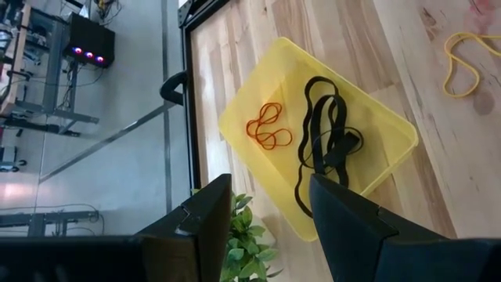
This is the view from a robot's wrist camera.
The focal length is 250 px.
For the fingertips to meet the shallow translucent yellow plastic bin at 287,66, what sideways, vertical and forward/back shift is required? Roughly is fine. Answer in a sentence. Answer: Move 49 mm to the right, 30 mm up and 358 mm forward.
